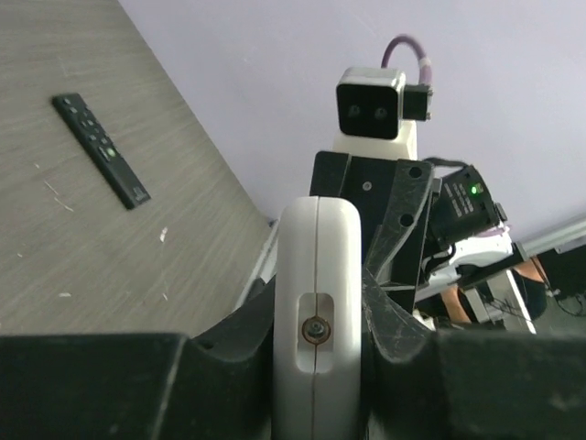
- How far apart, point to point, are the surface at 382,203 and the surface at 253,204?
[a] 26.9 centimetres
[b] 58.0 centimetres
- [b]
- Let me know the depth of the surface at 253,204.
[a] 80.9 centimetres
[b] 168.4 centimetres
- [a]
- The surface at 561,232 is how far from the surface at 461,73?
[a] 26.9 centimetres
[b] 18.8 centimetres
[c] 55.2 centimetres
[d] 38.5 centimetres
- [d]
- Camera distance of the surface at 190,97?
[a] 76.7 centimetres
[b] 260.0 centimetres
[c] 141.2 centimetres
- [a]
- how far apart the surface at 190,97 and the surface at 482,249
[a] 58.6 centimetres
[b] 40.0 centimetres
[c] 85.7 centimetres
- [a]
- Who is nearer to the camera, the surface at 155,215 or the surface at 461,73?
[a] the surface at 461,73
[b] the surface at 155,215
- [b]
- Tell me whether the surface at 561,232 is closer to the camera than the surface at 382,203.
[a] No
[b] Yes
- [a]
